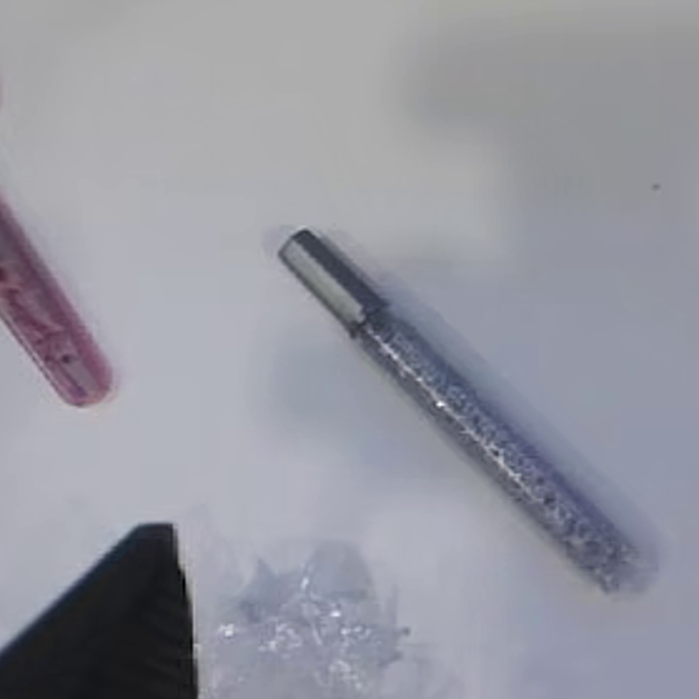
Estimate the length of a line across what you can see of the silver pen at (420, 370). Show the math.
Physical span ~ 13.1 cm
Endpoints: (288, 238), (635, 585)
Apparent span = sqrt((635 - 288)**2 + (585 - 238)**2) = 491 px
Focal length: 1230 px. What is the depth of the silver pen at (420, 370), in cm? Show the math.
Distance = focal length * physical span / apparent span = 1230 * 13.1 / 491 = 32.8 cm
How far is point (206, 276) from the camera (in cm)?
34.9
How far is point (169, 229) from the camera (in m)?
0.353
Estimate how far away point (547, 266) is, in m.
0.345
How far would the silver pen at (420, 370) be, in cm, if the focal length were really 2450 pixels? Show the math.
Distance = focal length * physical span / apparent span = 2450 * 13.1 / 491 = 65.4 cm
